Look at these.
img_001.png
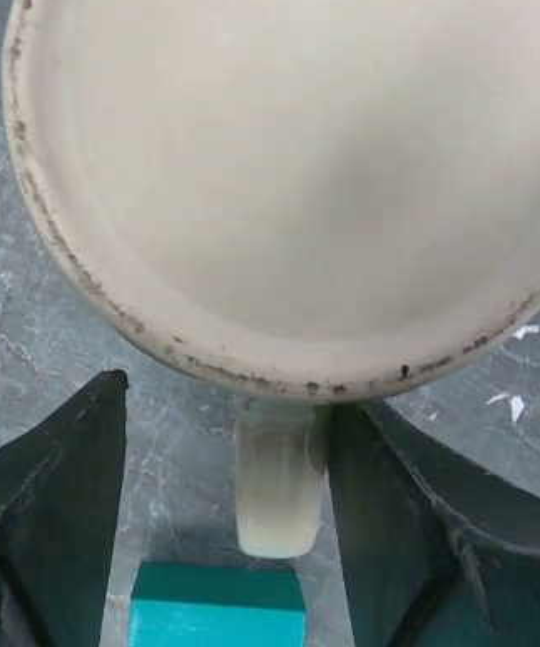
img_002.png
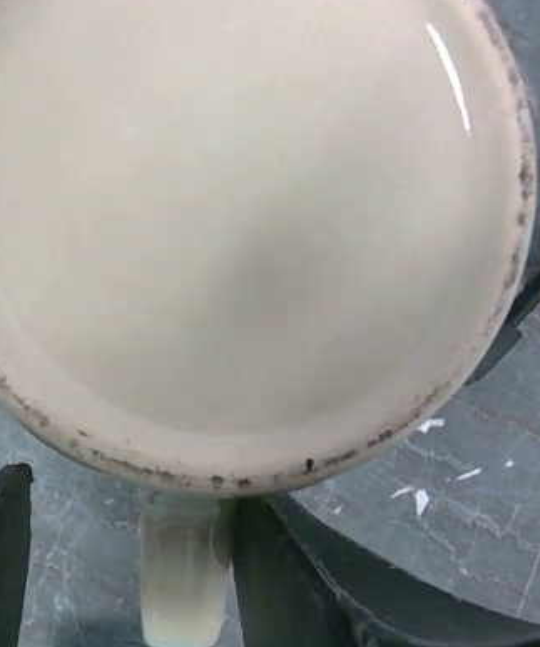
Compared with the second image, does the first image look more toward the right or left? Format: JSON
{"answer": "left"}
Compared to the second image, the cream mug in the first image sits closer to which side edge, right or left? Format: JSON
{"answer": "right"}
